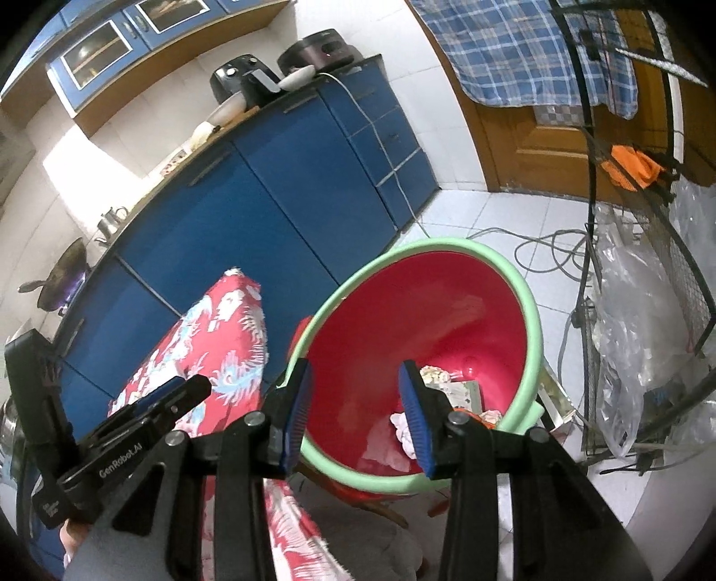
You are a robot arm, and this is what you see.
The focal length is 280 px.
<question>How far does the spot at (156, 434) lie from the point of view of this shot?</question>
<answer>~108 mm.</answer>
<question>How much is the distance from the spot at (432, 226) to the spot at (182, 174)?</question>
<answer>~1025 mm.</answer>
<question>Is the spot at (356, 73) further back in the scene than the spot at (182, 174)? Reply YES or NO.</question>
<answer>YES.</answer>
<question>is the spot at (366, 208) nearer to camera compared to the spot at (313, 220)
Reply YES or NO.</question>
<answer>NO.</answer>
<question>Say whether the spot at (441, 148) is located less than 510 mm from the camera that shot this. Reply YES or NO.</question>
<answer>NO.</answer>
